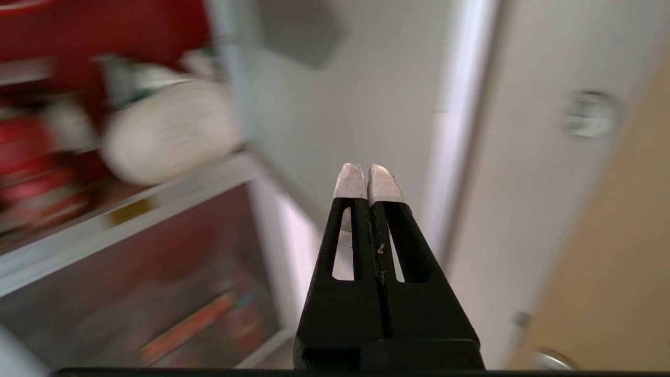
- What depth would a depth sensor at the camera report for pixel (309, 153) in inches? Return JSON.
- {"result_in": 23.0}
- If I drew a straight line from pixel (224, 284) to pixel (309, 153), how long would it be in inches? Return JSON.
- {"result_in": 21.3}
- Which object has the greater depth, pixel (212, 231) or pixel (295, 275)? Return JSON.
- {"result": "pixel (295, 275)"}
